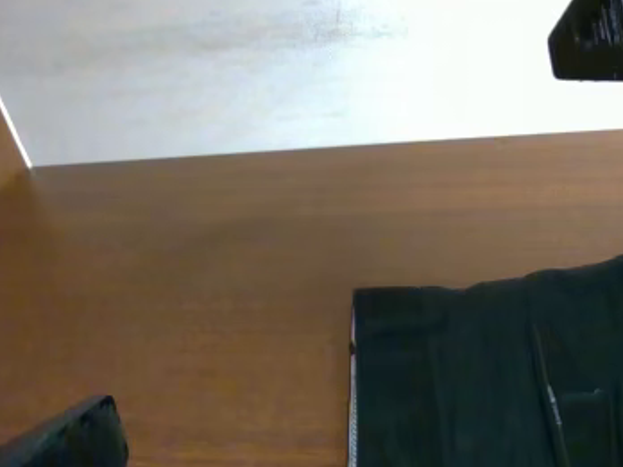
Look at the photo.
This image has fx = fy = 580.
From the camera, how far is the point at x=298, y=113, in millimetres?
approximately 654 mm
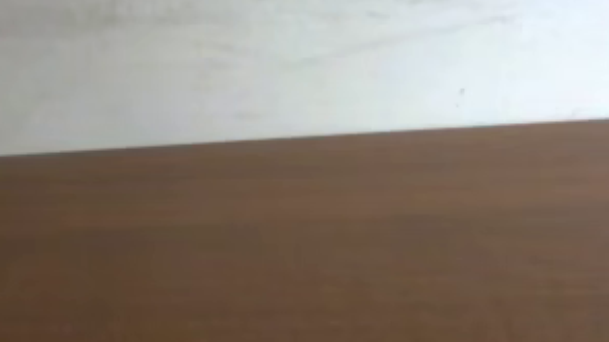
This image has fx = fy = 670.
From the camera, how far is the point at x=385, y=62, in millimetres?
approximately 618 mm
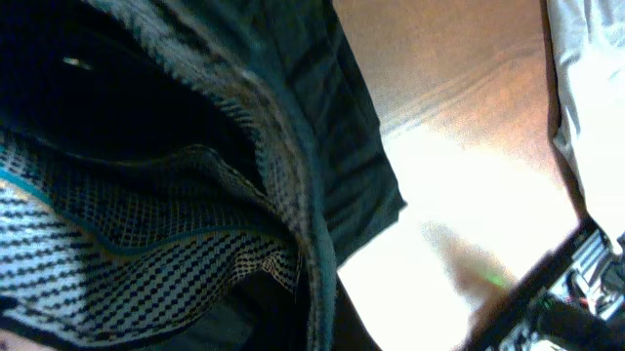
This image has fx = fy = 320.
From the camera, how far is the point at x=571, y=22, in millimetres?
approximately 408 mm
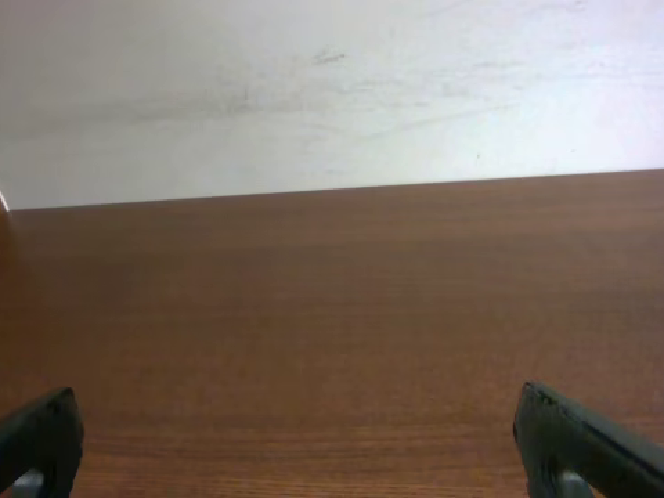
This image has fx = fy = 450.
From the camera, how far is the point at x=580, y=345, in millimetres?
approximately 347 mm
